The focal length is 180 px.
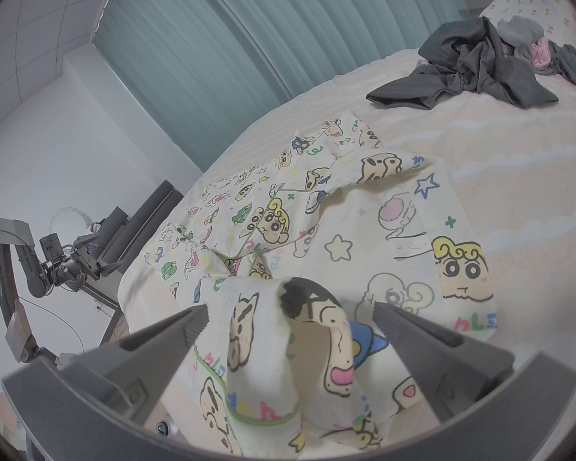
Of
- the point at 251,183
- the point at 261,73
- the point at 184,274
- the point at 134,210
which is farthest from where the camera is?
the point at 134,210

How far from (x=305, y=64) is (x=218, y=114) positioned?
100.0cm

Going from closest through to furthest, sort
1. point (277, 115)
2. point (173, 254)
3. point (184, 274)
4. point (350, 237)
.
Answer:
1. point (350, 237)
2. point (184, 274)
3. point (173, 254)
4. point (277, 115)

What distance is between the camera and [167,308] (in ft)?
0.795

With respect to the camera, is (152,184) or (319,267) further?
(152,184)

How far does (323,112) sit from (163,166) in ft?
7.363

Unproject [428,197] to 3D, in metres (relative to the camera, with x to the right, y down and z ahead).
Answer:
(0.111, -0.024, 0.118)

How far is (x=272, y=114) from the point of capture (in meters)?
1.028

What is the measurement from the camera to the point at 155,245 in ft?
1.335

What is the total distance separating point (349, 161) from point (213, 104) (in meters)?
1.920

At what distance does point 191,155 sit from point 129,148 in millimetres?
785

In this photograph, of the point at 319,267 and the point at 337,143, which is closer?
the point at 319,267

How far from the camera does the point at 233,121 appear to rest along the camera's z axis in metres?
1.587

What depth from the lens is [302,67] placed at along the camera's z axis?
3.409ft

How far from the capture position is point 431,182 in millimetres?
121

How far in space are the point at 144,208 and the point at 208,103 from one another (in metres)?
1.361

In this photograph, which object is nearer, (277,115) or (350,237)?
(350,237)

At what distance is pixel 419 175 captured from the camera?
13.2 centimetres

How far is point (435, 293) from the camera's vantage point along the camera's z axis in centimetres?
8.6

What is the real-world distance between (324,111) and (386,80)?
0.203 m

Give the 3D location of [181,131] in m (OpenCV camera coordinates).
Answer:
(-1.289, -1.172, 1.776)

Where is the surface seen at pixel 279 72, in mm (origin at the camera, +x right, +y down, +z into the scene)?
(-66, -1239, 1106)

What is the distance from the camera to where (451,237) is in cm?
9.2
